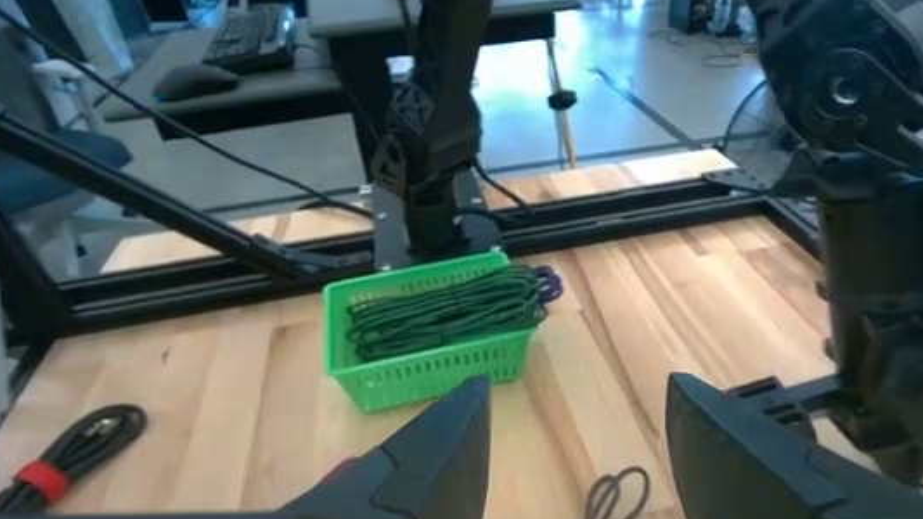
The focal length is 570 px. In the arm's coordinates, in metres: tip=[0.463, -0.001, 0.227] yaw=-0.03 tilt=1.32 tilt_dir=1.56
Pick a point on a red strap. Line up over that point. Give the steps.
Red strap: at (40, 473)
Going straight down, the gripper lands: below the picture
Error right in the picture ≈ -0.339 m
Error up in the picture ≈ 0.150 m
Picture right, in the arm's axes = (cos(yaw), sin(yaw)) = (cos(-0.03), sin(-0.03)) = (1.000, -0.030)
Picture up, in the arm's axes = (-sin(yaw), cos(yaw)) = (0.030, 1.000)
Move = error right × picture right + error up × picture up = -0.339 × (1.000, -0.030) + 0.150 × (0.030, 1.000) = (-0.335, 0.160) m
New position = tip + move = (0.463, -0.001) + (-0.335, 0.160) = (0.128, 0.159) m
Length of the move = √((-0.335)² + 0.160²) = 0.371 m
Lined up before moving (within 0.02 m)? 0.371 ≥ 0.02, so no
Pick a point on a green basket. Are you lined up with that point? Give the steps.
Green basket: at (390, 383)
Going straight down, the gripper lands: below the picture
Error right in the picture ≈ -0.120 m
Error up in the picture ≈ 0.212 m
Picture right, in the arm's axes = (cos(yaw), sin(yaw)) = (cos(-0.03), sin(-0.03)) = (1.000, -0.030)
Picture up, in the arm's axes = (-sin(yaw), cos(yaw)) = (0.030, 1.000)
Move = error right × picture right + error up × picture up = -0.120 × (1.000, -0.030) + 0.212 × (0.030, 1.000) = (-0.114, 0.216) m
New position = tip + move = (0.463, -0.001) + (-0.114, 0.216) = (0.349, 0.215) m
Length of the move = √((-0.114)² + 0.216²) = 0.244 m
Lined up (within 0.02 m)? 0.244 ≥ 0.02, so no
